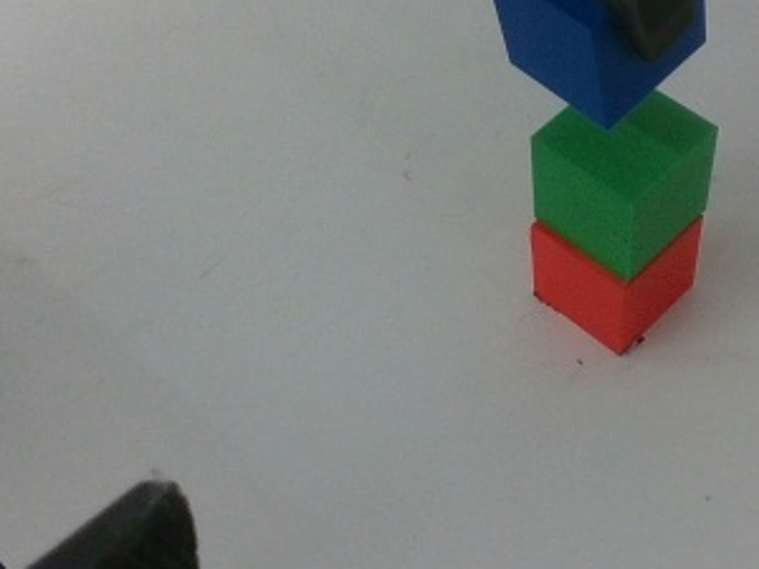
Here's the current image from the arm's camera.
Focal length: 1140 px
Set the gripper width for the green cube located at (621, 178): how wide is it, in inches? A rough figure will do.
From the image, the width of the green cube located at (621, 178) is estimated at 3 in.
